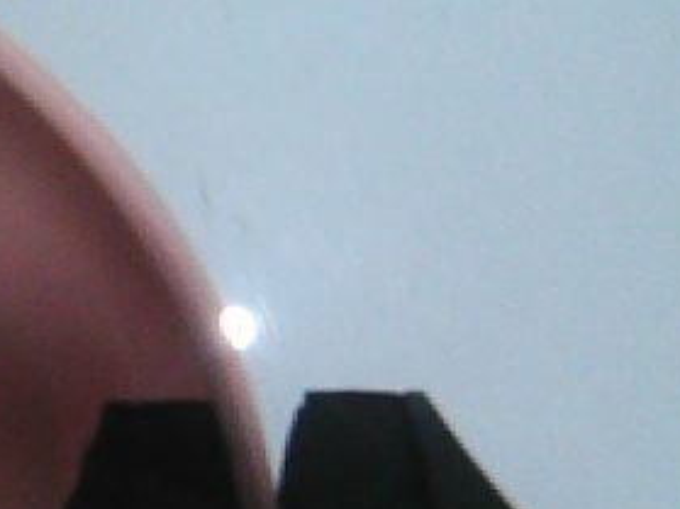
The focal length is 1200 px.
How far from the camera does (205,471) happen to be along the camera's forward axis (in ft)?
0.32

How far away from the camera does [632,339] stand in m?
0.40

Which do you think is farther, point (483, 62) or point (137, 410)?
point (483, 62)

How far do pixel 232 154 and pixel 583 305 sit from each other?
13.0 cm

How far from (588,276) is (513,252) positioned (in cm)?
2.6

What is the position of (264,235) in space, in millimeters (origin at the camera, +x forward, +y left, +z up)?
(406, 26, 7)

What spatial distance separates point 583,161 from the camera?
1.442 feet

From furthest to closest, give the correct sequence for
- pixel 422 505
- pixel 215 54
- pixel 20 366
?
pixel 215 54 → pixel 20 366 → pixel 422 505

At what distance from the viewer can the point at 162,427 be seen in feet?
0.35

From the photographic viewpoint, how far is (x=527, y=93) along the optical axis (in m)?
0.46

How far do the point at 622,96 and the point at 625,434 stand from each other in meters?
0.14

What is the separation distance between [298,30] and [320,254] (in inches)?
4.19

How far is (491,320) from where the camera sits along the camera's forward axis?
1.301 ft

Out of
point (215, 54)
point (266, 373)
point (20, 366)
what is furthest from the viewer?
point (215, 54)

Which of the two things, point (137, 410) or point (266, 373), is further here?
point (266, 373)

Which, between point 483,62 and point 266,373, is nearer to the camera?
point 266,373

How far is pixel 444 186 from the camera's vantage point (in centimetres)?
42.7

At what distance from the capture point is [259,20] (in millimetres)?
464

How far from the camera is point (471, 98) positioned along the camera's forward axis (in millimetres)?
451

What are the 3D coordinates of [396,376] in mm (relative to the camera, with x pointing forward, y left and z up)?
(381, -17, -38)

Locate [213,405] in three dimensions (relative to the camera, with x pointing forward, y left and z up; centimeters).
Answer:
(11.3, 1.2, -1.4)

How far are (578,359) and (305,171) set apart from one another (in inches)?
4.39

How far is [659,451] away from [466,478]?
0.29m
